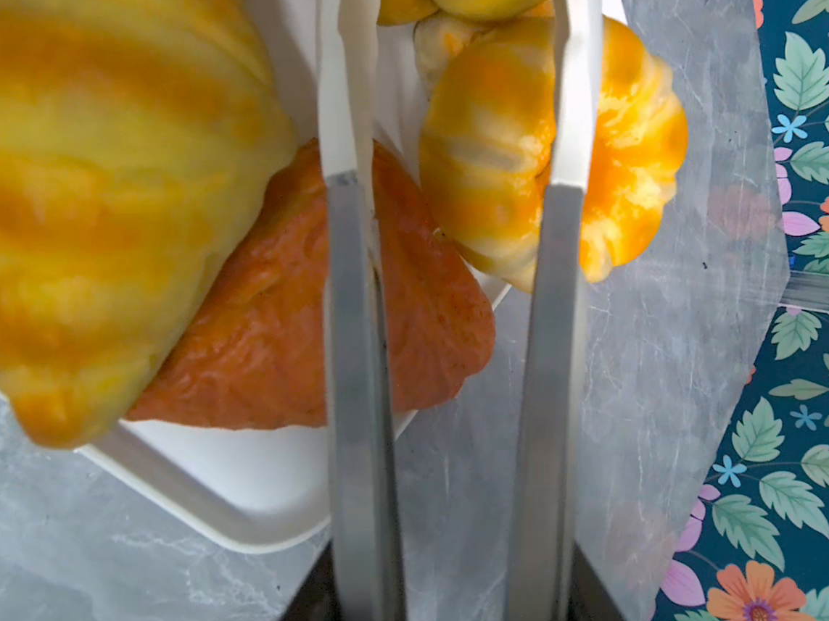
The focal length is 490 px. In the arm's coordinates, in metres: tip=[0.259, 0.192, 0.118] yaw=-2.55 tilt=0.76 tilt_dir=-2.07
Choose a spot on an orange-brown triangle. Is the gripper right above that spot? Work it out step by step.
Orange-brown triangle: pixel (278, 348)
Going straight down, the gripper lands at: (292, 431)
Gap right in the picture ≈ -0.006 m
Gap up in the picture ≈ 0.027 m
Picture right, in the arm's axes = (cos(yaw), sin(yaw)) = (cos(-2.55), sin(-2.55)) = (-0.830, -0.558)
Picture up, in the arm's axes = (-sin(yaw), cos(yaw)) = (0.558, -0.830)
Move = gap right × picture right + gap up × picture up = -0.006 × (-0.830, -0.558) + 0.027 × (0.558, -0.830) = (0.020, -0.019) m
Target = tip + move = (0.259, 0.192) + (0.020, -0.019) = (0.279, 0.173) m
Distance to move = √(0.020² + (-0.019)²) = 0.028 m
Lined up (within 0.02 m)? 0.028 ≥ 0.02, so no
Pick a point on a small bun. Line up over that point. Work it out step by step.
Small bun: pixel (488, 159)
Going straight down, the gripper lands at: (292, 431)
Gap right in the picture ≈ 0.049 m
Gap up in the picture ≈ 0.076 m
Picture right, in the arm's axes = (cos(yaw), sin(yaw)) = (cos(-2.55), sin(-2.55)) = (-0.830, -0.558)
Picture up, in the arm's axes = (-sin(yaw), cos(yaw)) = (0.558, -0.830)
Move = gap right × picture right + gap up × picture up = 0.049 × (-0.830, -0.558) + 0.076 × (0.558, -0.830) = (0.002, -0.090) m
Target = tip + move = (0.259, 0.192) + (0.002, -0.090) = (0.261, 0.102) m
Distance to move = √(0.002² + (-0.090)²) = 0.090 m
Lined up before the move (within 0.02 m)? 0.090 ≥ 0.02, so no
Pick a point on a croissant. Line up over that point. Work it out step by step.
Croissant: pixel (60, 159)
Going straight down, the gripper lands at: (292, 431)
Gap right in the picture ≈ -0.050 m
Gap up in the picture ≈ 0.071 m
Picture right, in the arm's axes = (cos(yaw), sin(yaw)) = (cos(-2.55), sin(-2.55)) = (-0.830, -0.558)
Picture up, in the arm's axes = (-sin(yaw), cos(yaw)) = (0.558, -0.830)
Move = gap right × picture right + gap up × picture up = -0.050 × (-0.830, -0.558) + 0.071 × (0.558, -0.830) = (0.081, -0.031) m
Target = tip + move = (0.259, 0.192) + (0.081, -0.031) = (0.340, 0.161) m
Distance to move = √(0.081² + (-0.031)²) = 0.087 m
Lined up before the move (within 0.02 m)? 0.087 ≥ 0.02, so no
